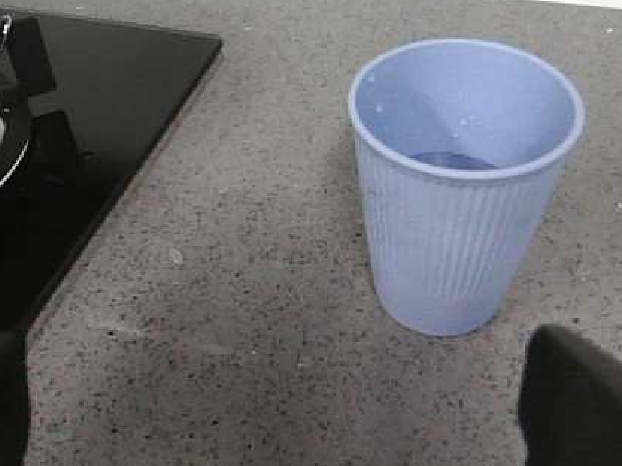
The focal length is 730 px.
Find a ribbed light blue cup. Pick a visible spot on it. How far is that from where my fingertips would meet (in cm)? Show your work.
Where the fingertips would meet: pixel (288, 381), depth ≈ 11.7 cm
Ribbed light blue cup: pixel (469, 124), depth ≈ 30.7 cm
Ahead = object depth - fingertip depth = 30.7 - 11.7 = 19.0 cm
Right of the fingertips ≈ 7.7 cm
Down from the fingertips ≈ -5.6 cm
Total distance = sqrt(ahead^2 + right^2 + down^2) = sqrt(19.0^2 + 7.7^2 + (-5.6)^2) = 21.3 cm
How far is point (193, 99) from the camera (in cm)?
45.5
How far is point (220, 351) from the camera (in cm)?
31.7
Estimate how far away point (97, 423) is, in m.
0.295
